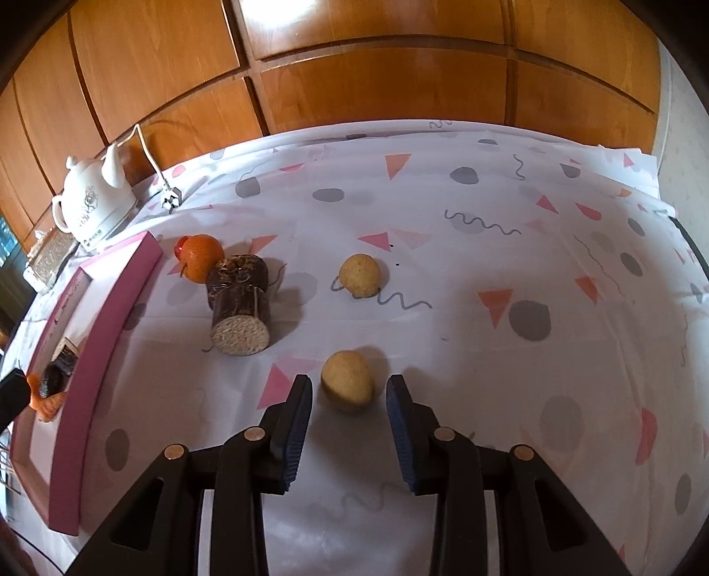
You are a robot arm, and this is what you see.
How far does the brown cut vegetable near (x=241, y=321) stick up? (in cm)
It stands 3.1 cm high.

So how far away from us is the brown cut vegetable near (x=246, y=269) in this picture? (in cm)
Roughly 17.5 cm.

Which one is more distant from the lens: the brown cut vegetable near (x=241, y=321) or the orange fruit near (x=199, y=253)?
The more distant is the orange fruit.

